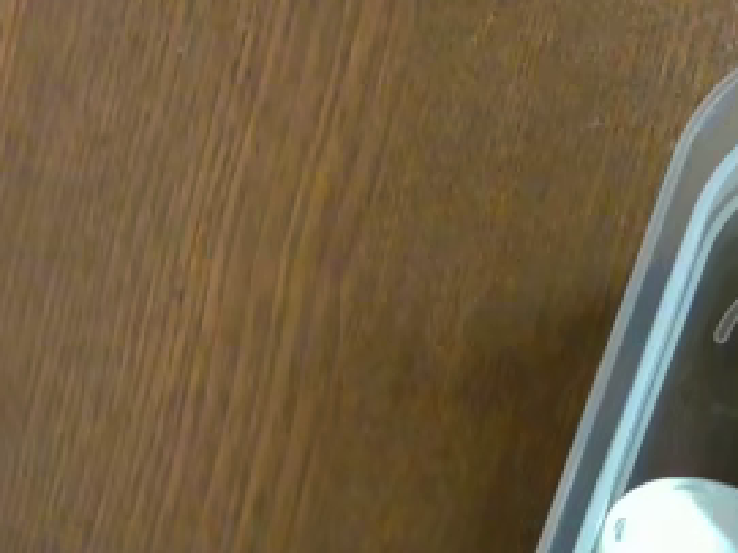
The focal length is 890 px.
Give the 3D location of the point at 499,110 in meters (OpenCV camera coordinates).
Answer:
(0.031, -0.039, 0.206)

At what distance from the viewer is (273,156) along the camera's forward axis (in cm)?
22.6

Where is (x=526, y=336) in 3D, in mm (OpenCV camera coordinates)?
(37, 14, 203)

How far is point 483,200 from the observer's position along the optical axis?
0.679 ft

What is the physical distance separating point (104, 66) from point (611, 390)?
182mm

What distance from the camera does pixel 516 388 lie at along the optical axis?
203 millimetres

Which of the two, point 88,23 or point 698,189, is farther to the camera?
point 88,23

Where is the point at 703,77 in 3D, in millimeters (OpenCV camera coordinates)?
(75, -45, 190)

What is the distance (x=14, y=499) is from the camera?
250mm

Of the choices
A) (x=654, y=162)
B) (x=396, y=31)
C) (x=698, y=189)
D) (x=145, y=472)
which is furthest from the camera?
(x=145, y=472)

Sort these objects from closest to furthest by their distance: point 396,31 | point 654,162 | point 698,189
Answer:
point 698,189 → point 654,162 → point 396,31

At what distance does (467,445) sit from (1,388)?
0.13 meters

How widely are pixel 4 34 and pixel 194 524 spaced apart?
0.452 feet

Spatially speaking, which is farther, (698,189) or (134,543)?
(134,543)

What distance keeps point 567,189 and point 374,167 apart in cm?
4.7

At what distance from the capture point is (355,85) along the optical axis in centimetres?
21.9

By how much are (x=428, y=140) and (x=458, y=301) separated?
0.127 feet

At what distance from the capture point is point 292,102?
0.22 meters

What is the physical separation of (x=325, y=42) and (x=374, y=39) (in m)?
0.01

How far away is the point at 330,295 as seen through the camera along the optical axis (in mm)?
220

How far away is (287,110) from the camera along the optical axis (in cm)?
22.5

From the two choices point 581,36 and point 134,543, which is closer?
point 581,36

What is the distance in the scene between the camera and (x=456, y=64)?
210 millimetres
